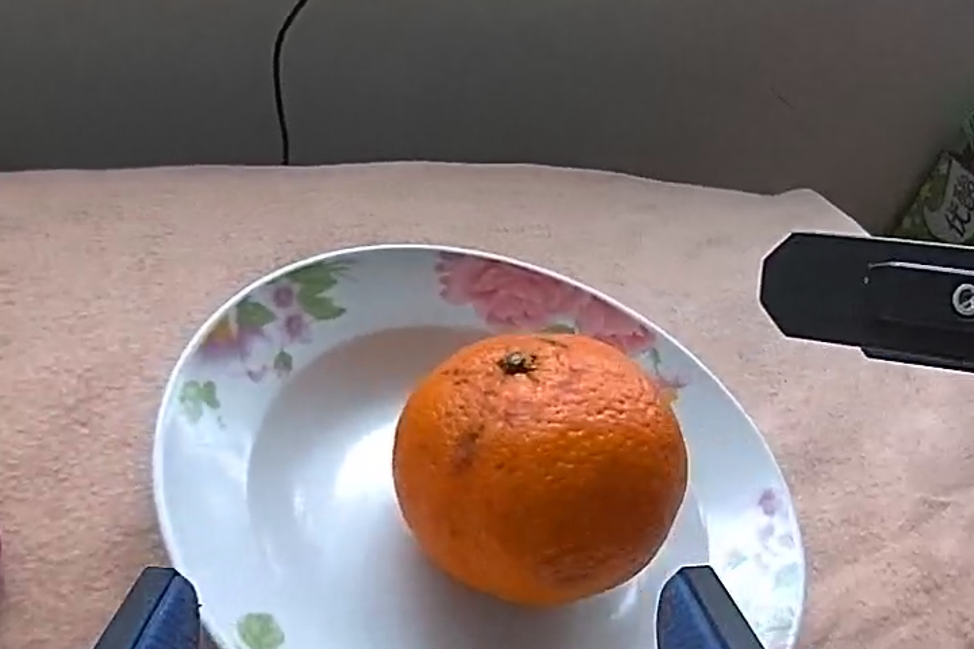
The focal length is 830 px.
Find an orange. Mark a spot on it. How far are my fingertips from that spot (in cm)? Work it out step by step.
Where the fingertips would meet: pixel (426, 580), depth: about 13.1 cm
Orange: pixel (539, 456), depth: about 18.4 cm
Forward = object depth - fingertip depth = 18.4 - 13.1 = 5.3 cm
Right of the fingertips: about 2.5 cm
Down from the fingertips: about -1.4 cm
Total distance = sqrt(forward^2 + right^2 + down^2) = sqrt(5.3^2 + 2.5^2 + (-1.4)^2) = 6.0 cm
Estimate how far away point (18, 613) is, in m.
0.179
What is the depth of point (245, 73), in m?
0.447
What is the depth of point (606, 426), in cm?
18.6
